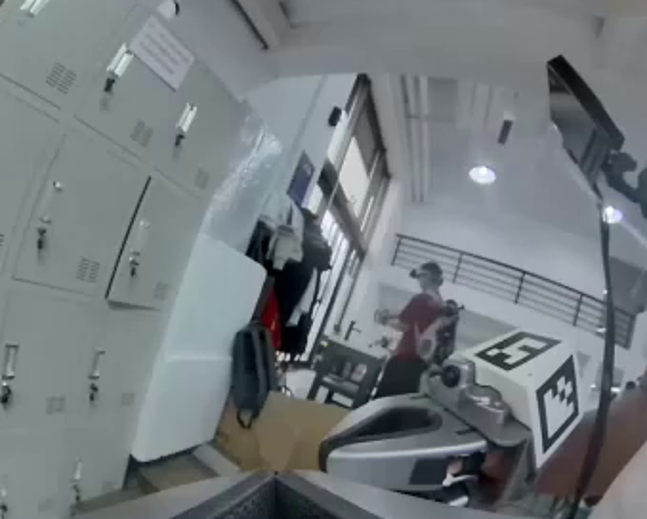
Relative to the camera, is the spot at x=254, y=510 nearer than the spot at x=373, y=126?
A) Yes B) No
A
Figure out the depth difference between the spot at x=361, y=277 and the closer spot at x=516, y=434
A) 12.437 m B) 2.805 m C) 5.906 m
C
Next, the distance between the spot at x=373, y=126 and the spot at x=229, y=401.
A) 5.174 m B) 0.497 m C) 2.369 m D) 1.085 m
A
Compute the norm of the vector from the spot at x=117, y=466 to the spot at x=516, y=434.
A) 2.336 m B) 0.817 m C) 1.381 m
C
